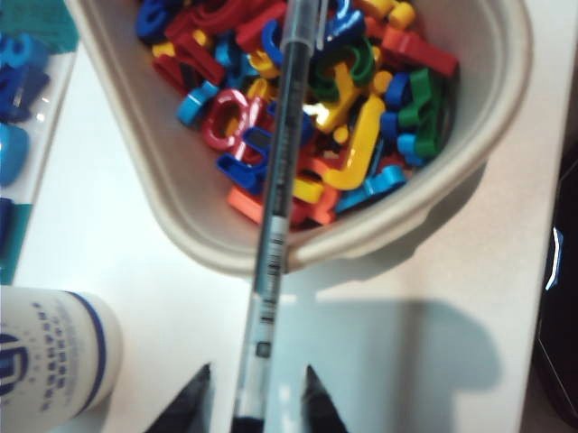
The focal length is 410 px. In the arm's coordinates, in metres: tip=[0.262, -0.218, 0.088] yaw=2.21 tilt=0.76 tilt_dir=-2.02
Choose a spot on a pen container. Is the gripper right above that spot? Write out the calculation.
Pen container: pixel (486, 33)
Spot straight below the gripper: (256, 381)
Error right in the image ≈ 0.053 m
Error up in the image ≈ 0.088 m
Image right, in the arm's axes = (cos(yaw), sin(yaw)) = (cos(2.21), sin(2.21)) = (-0.597, 0.803)
Image up, in the arm's axes = (-sin(yaw), cos(yaw)) = (-0.803, -0.597)
Move = error right · image right + error up · image up = 0.053 · (-0.597, 0.803) + 0.088 · (-0.803, -0.597) = (-0.102, -0.010) m
Target = tip + move = (0.262, -0.218) + (-0.102, -0.010) = (0.160, -0.228) m
Distance to move = √((-0.102)² + (-0.010)²) = 0.102 m
Lined up (within 0.02 m)? 0.102 ≥ 0.02, so no
